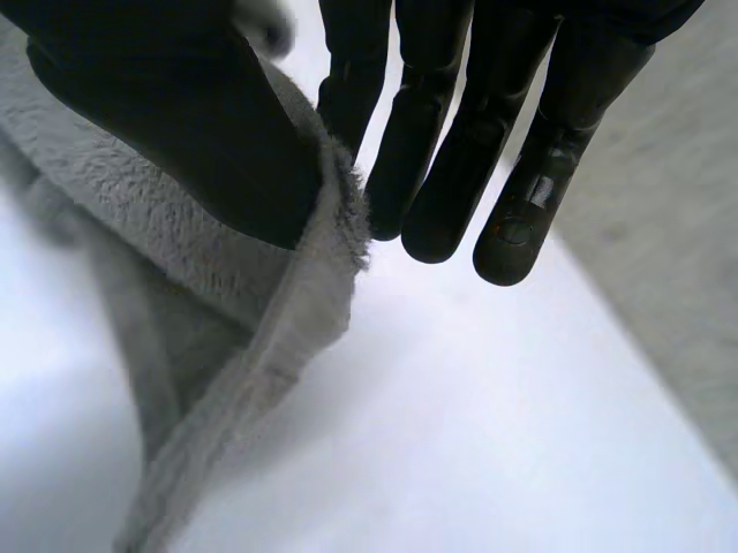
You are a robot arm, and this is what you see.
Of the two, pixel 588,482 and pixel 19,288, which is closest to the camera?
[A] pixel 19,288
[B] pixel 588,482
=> A
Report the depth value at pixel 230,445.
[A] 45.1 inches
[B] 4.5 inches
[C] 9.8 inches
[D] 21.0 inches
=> C
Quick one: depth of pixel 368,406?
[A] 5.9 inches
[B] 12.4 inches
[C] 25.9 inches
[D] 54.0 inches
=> B
